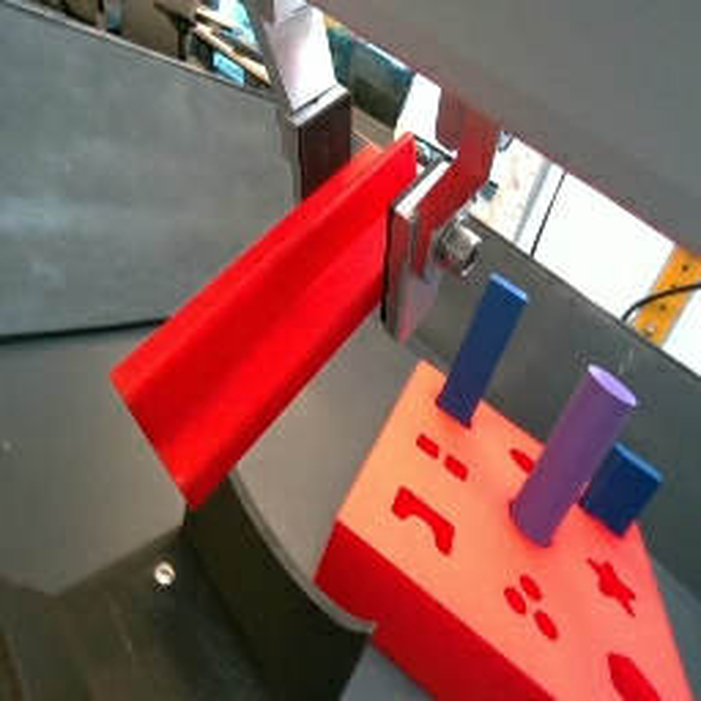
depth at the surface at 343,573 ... 25.8 cm
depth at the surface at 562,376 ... 52.0 cm
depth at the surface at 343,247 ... 13.1 cm
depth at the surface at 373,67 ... 353.9 cm
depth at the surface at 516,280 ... 55.3 cm
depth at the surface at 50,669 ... 17.1 cm
